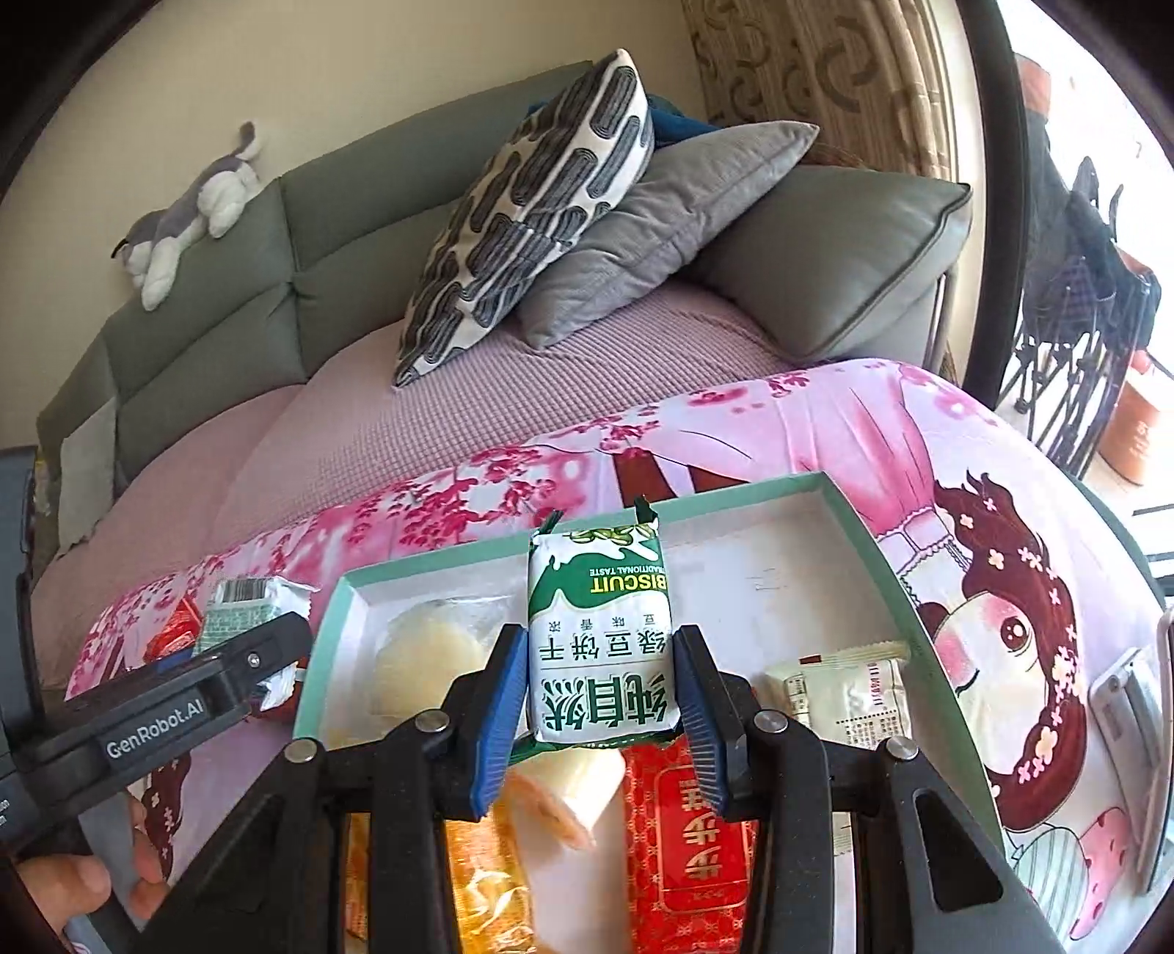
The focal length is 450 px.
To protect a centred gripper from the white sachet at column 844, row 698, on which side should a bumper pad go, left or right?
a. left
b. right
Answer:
b
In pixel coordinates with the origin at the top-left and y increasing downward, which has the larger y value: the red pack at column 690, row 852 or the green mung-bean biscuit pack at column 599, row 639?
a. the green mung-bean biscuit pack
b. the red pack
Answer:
b
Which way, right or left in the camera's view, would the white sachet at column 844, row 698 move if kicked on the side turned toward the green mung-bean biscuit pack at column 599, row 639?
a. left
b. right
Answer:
b
